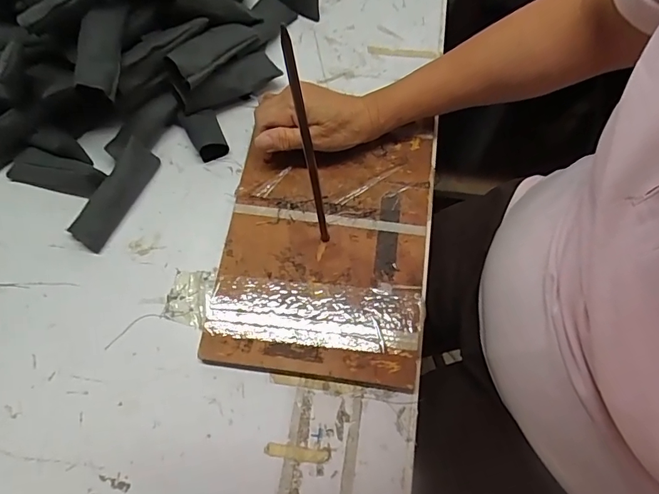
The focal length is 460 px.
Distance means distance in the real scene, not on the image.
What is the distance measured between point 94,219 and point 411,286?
0.972ft

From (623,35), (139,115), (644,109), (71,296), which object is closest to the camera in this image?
(644,109)

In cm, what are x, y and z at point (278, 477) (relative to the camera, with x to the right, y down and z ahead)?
(-3.9, 17.7, 35.2)

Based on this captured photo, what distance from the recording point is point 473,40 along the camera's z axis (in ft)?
1.320

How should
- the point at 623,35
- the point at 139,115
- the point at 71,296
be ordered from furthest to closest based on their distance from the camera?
the point at 139,115, the point at 71,296, the point at 623,35

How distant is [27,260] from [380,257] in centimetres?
32.8

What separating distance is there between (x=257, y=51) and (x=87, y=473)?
16.37 inches

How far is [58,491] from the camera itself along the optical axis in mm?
353

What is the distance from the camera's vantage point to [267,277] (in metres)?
0.400

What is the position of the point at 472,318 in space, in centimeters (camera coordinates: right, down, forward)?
(13.4, 6.7, 43.0)

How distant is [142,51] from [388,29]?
26.3 cm

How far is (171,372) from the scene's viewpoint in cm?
38.4

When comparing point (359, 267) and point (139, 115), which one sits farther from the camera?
point (139, 115)

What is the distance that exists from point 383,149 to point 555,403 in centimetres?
26.4

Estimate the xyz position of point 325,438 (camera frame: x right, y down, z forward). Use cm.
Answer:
(-0.3, 15.1, 36.1)

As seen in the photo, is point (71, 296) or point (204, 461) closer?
point (204, 461)

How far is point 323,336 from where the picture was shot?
0.379 m

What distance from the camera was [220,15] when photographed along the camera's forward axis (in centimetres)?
45.5

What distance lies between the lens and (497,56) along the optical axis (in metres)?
0.385

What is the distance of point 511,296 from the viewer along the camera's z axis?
379 millimetres

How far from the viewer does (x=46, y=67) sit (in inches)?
16.78

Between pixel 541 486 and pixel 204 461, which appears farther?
pixel 541 486

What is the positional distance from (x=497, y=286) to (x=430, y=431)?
0.178m
